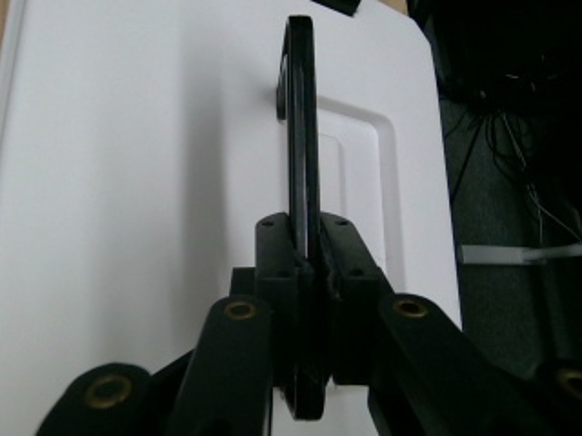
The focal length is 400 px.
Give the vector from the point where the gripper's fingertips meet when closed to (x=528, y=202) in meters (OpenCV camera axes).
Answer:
(0.920, -0.067, 1.472)

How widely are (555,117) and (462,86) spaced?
48.8 centimetres

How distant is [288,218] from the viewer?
0.118 metres

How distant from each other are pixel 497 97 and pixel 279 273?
63.16 inches

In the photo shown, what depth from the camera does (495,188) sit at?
1495 millimetres

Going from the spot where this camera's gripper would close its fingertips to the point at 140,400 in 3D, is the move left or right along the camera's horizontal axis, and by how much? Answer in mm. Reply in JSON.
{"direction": "left", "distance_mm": 23}

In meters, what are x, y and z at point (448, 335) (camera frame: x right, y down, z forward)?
(0.025, 0.019, 0.066)

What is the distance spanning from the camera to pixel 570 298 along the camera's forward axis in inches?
63.96

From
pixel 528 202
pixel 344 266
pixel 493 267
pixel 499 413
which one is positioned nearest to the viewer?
pixel 499 413

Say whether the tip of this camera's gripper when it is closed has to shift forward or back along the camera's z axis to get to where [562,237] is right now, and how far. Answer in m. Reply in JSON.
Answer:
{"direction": "forward", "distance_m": 1.503}

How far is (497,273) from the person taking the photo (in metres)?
1.426

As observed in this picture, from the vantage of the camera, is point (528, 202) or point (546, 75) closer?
point (546, 75)

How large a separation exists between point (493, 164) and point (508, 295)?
0.480 meters

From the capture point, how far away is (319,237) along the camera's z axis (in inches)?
4.09

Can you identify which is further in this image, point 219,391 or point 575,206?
point 575,206

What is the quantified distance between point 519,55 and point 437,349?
1.457m

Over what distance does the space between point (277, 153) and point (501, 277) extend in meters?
1.428

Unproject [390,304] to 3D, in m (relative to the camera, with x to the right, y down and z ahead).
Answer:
(0.018, 0.016, 0.074)

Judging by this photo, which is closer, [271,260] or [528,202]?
[271,260]

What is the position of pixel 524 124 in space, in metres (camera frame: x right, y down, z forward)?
(0.947, -0.381, 1.652)

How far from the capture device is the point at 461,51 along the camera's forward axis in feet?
4.569

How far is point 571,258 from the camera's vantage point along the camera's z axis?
5.516 feet

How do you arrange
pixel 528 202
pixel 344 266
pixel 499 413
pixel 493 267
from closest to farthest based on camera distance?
pixel 499 413 → pixel 344 266 → pixel 493 267 → pixel 528 202

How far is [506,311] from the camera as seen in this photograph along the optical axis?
1419mm

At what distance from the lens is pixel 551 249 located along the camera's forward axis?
4.509 feet

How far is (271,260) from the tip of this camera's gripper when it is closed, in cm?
2.8
